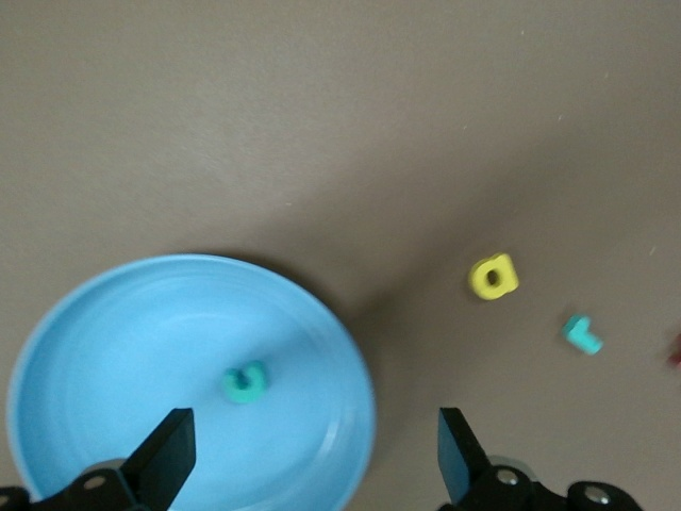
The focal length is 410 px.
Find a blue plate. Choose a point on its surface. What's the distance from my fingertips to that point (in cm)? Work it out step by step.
Where the fingertips would meet: pixel (317, 416), depth ~ 16.4 cm
Blue plate: pixel (127, 331), depth ~ 23.6 cm
Forward = object depth - fingertip depth = 23.6 - 16.4 = 7.2 cm
Right of the fingertips ~ -11.5 cm
Down from the fingertips ~ -2.1 cm
Straight-line distance = sqrt(forward**2 + right**2 + down**2) = sqrt(7.2**2 + (-11.5)**2 + (-2.1)**2) = 13.7 cm
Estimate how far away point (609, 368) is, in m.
0.275
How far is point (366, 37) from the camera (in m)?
0.226
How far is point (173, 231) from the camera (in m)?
0.235
